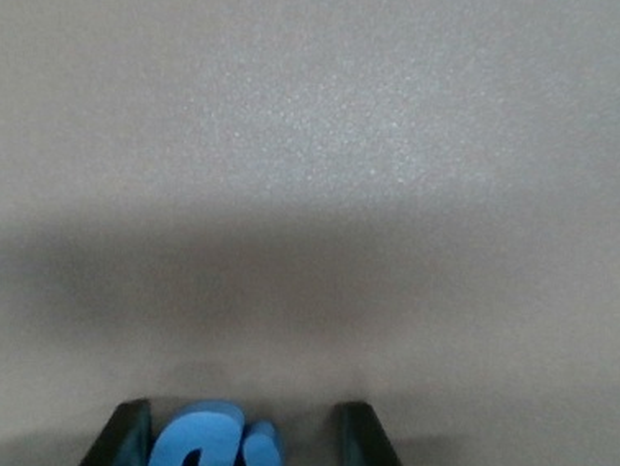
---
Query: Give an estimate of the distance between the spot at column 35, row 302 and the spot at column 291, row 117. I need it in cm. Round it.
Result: Approx. 8 centimeters.
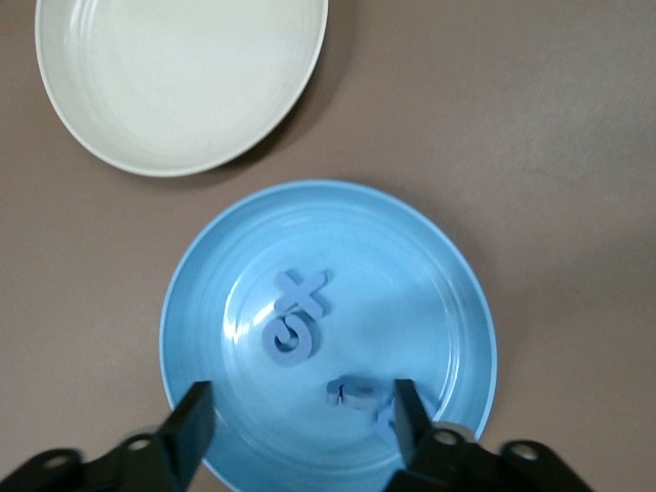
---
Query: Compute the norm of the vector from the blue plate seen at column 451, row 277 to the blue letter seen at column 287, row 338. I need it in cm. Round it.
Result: Approx. 10 centimeters.
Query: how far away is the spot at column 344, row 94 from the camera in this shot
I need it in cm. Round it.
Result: Approx. 25 centimeters.
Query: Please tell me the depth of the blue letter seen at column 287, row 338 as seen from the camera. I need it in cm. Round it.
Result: Approx. 24 centimeters.
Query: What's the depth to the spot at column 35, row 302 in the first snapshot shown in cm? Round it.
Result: Approx. 15 centimeters.
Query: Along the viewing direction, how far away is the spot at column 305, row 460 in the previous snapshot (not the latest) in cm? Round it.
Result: Approx. 15 centimeters.
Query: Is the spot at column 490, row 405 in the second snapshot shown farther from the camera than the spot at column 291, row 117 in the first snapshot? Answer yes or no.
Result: Yes.
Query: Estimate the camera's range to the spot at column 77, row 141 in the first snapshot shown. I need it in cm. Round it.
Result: Approx. 15 centimeters.
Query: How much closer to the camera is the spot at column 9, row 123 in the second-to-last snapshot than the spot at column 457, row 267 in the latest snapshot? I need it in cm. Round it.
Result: 7 centimeters.
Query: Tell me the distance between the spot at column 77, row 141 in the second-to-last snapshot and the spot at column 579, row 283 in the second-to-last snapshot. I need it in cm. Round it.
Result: Approx. 12 centimeters.
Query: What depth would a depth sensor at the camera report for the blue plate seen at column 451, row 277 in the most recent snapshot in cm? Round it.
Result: Approx. 22 centimeters.
